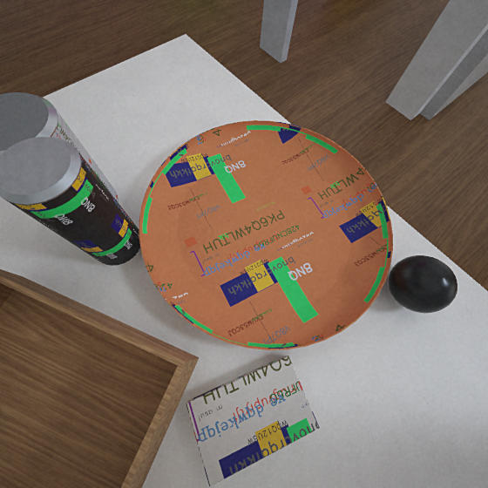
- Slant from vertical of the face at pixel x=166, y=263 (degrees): 67 deg
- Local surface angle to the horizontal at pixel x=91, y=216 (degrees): 90 deg
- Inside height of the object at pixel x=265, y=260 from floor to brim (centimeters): 2.3 cm
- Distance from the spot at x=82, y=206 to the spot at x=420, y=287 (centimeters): 28.6 cm
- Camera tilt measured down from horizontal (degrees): 68 deg
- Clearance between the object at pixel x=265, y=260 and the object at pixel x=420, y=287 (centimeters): 0.4 cm
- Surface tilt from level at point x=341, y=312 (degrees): 30 deg
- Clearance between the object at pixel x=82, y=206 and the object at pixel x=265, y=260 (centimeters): 0.4 cm
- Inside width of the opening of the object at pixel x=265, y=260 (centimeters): 27.1 cm
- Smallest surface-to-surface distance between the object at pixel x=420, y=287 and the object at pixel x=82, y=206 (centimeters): 26.4 cm
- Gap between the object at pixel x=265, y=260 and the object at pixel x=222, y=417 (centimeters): 1.0 cm
